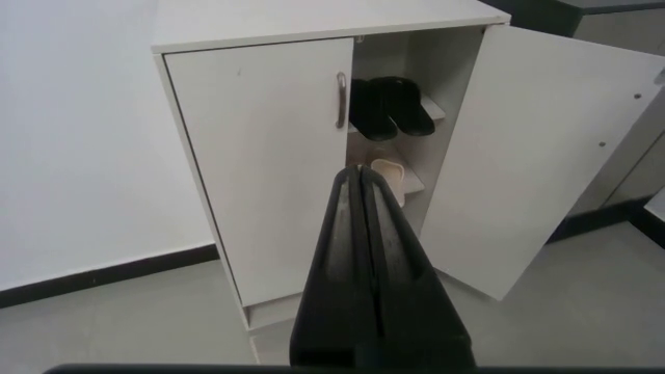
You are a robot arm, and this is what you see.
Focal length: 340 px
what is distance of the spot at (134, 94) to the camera ~76.9 cm
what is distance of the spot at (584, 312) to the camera ~116.5 cm
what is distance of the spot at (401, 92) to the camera ~79.2 cm
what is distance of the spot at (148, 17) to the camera ~67.2 cm
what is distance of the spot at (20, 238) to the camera ~94.0 cm
